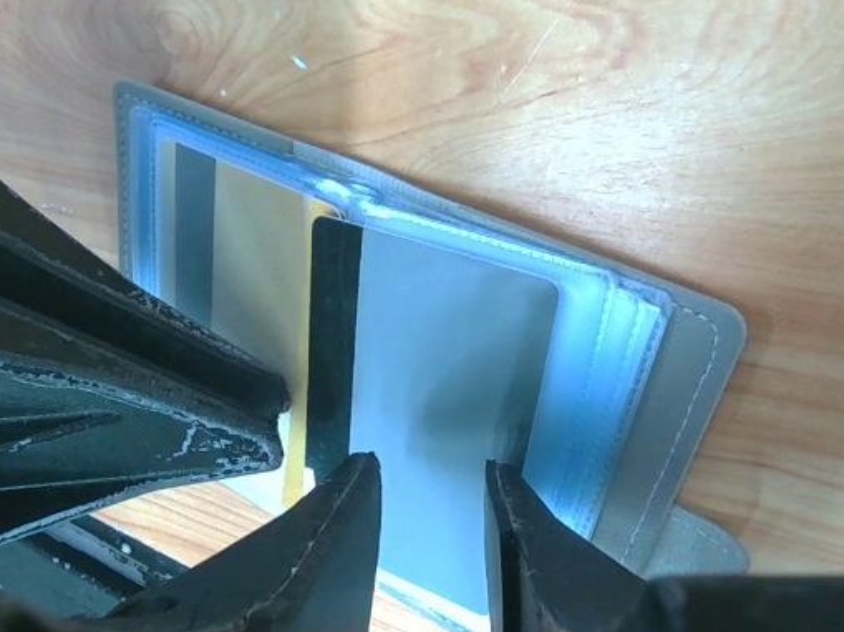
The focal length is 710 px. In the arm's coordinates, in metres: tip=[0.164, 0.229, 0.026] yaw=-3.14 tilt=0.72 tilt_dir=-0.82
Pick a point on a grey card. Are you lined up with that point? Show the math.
Grey card: at (445, 355)
Where the gripper would land if lowered straight down: (450, 457)
Offset right in the image ≈ -0.001 m
Offset up in the image ≈ 0.023 m
Image right, in the arm's axes = (cos(yaw), sin(yaw)) = (cos(-3.14), sin(-3.14)) = (-1.000, -0.002)
Image up, in the arm's axes = (-sin(yaw), cos(yaw)) = (0.002, -1.000)
Move = offset right × image right + offset up × image up = -0.001 × (-1.000, -0.002) + 0.023 × (0.002, -1.000) = (0.001, -0.023) m
New position = tip + move = (0.164, 0.229) + (0.001, -0.023) = (0.165, 0.206) m
Distance to move = √(0.001² + (-0.023)²) = 0.023 m
Lined up (within 0.02 m)? 0.023 ≥ 0.02, so no
